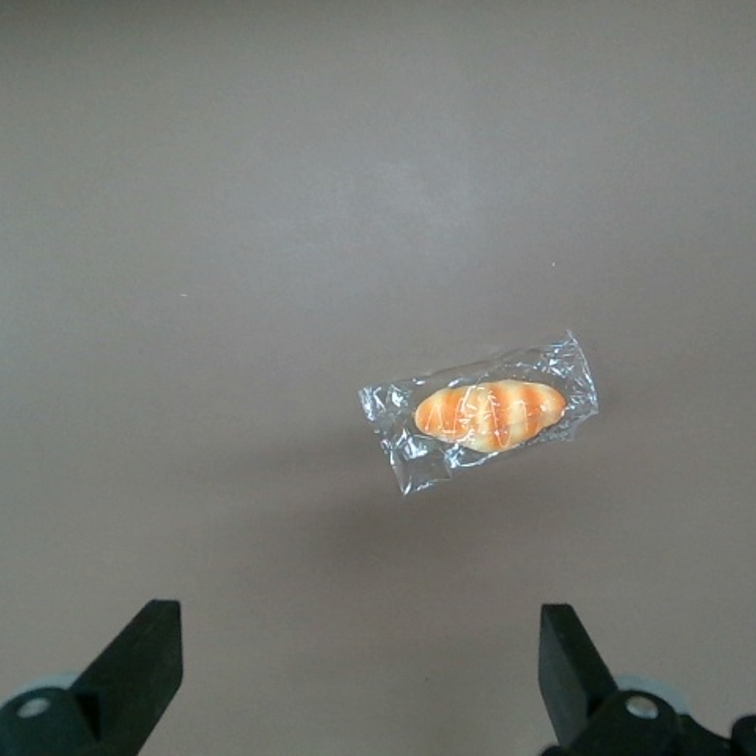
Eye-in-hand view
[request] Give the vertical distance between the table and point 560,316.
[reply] Approx. 0.0 inches.
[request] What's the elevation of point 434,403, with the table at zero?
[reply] Approx. 0.6 inches.
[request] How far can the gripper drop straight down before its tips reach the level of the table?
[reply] Approx. 16.1 inches.
